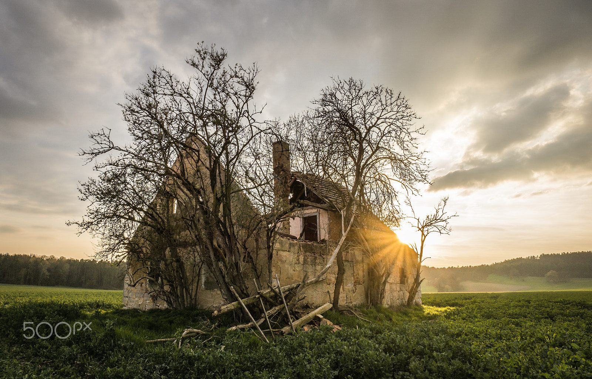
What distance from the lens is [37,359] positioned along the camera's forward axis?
17.2ft

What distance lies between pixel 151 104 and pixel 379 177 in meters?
8.85

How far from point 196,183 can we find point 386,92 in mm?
7185

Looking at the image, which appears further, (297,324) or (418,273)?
(418,273)

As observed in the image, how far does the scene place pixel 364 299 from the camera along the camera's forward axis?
43.3 feet

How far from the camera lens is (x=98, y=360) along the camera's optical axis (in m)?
5.28

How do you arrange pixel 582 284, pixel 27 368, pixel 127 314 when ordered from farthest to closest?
pixel 582 284 > pixel 127 314 > pixel 27 368

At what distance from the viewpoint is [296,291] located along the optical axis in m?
8.88

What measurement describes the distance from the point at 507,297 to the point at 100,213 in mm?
30419

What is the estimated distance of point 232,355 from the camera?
4891 mm

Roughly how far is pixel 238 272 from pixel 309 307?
3.05 metres

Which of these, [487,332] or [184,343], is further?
[487,332]

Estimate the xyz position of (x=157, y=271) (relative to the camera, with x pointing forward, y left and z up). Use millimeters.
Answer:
(11117, 5261, -3112)

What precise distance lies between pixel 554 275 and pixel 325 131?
81.7 meters

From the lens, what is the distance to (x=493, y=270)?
250 feet

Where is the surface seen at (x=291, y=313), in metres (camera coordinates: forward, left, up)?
(8.52, 0.13, -3.60)

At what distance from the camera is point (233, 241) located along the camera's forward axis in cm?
845

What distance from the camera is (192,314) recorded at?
942 cm

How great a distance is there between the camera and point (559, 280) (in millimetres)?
65250

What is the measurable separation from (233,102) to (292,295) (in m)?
5.93

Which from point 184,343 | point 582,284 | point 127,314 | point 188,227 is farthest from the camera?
point 582,284

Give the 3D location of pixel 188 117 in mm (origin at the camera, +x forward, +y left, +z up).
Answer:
(8281, 3050, 2046)

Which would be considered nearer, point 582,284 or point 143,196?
point 143,196
